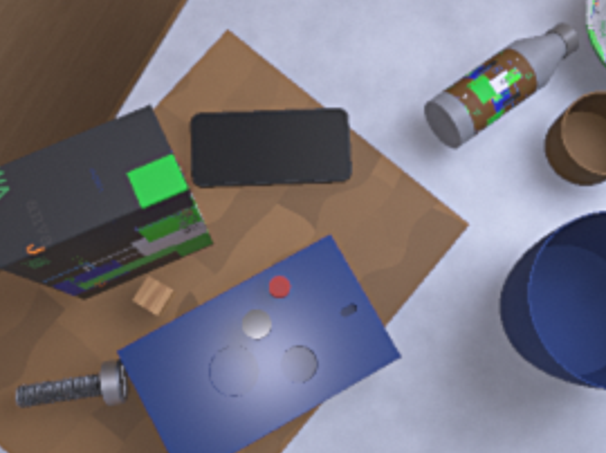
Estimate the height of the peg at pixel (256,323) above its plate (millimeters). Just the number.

16

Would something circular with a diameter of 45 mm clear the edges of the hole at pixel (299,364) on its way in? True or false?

False

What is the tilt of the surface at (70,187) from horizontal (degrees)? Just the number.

0

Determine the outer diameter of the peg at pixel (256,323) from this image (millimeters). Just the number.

24

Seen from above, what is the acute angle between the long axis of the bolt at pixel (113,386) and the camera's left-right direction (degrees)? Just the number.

9

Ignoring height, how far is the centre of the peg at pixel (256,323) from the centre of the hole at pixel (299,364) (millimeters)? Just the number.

47

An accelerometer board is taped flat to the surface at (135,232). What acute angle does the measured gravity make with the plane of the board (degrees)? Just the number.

0

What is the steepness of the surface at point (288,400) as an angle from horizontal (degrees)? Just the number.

0

